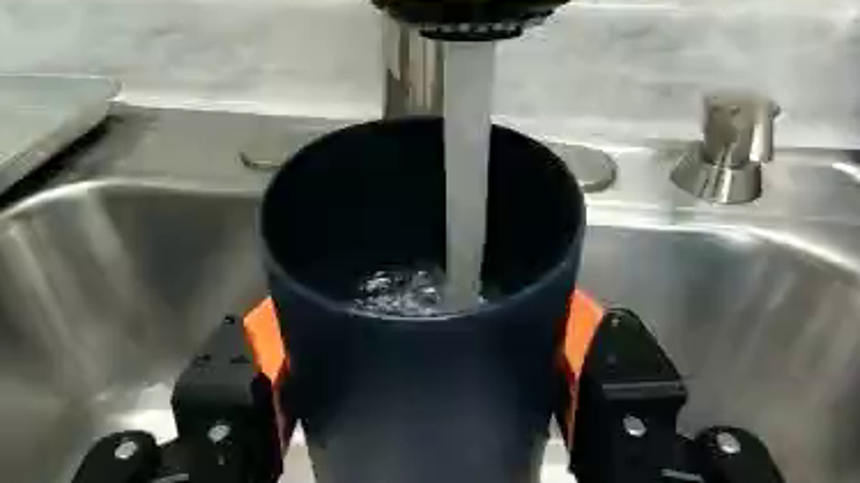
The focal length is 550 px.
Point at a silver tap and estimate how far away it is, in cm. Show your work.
Location: (718, 171)
Endpoints: (711, 199), (746, 92)
Span in pixels = √((746 - 711)² + (199 - 92)²) = 113 px
Real span ≈ 6.7 cm
Distance = focal length × real span / span in pixels = 550 × 6.7 / 113 = 32.6 cm
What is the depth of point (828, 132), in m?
0.404
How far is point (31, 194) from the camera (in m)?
0.360
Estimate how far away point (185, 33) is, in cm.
44.8
